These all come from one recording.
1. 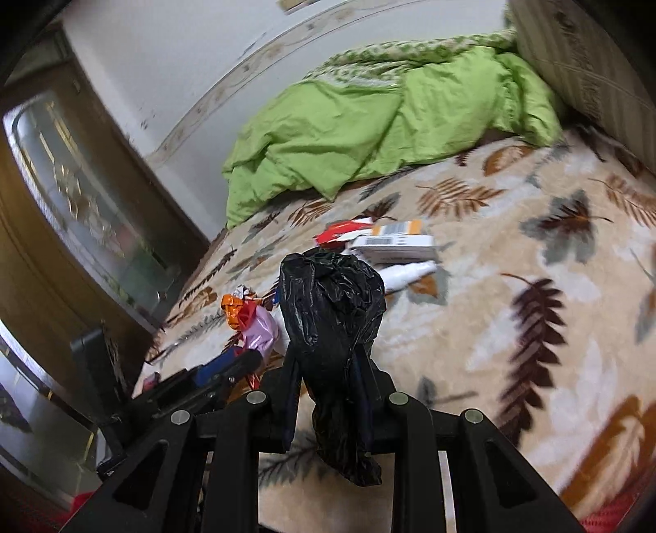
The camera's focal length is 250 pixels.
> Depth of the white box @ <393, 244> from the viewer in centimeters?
28.7 centimeters
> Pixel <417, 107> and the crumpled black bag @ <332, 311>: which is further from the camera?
pixel <417, 107>
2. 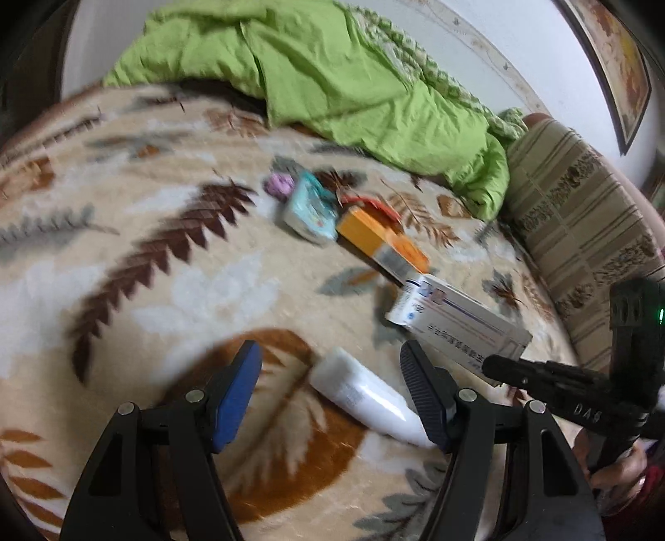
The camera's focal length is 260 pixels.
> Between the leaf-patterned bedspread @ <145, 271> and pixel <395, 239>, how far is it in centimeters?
22.9 centimeters
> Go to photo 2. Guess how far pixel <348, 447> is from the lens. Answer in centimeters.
13.3 centimeters
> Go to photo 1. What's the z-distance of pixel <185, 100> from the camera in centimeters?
77.7 centimeters
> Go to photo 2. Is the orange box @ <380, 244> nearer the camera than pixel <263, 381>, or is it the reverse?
pixel <263, 381>
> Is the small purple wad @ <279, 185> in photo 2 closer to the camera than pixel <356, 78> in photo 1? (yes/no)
yes
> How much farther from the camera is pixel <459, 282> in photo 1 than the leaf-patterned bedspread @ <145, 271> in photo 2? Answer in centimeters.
10.6 centimeters
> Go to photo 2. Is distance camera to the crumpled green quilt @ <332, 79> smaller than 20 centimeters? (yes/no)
no
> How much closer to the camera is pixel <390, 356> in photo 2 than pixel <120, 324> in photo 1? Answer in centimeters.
54.9 centimeters
